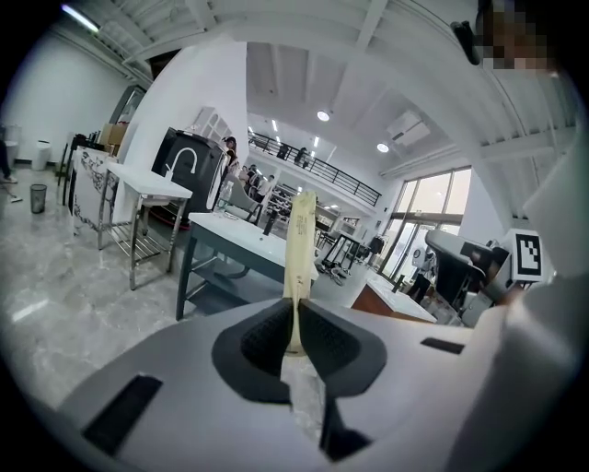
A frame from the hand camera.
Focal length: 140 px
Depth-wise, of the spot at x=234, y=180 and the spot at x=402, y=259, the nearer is the spot at x=234, y=180.
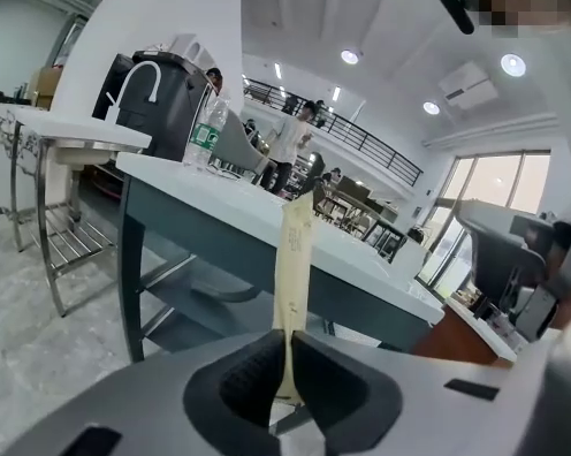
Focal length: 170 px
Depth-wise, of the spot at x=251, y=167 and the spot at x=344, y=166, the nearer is the spot at x=251, y=167.
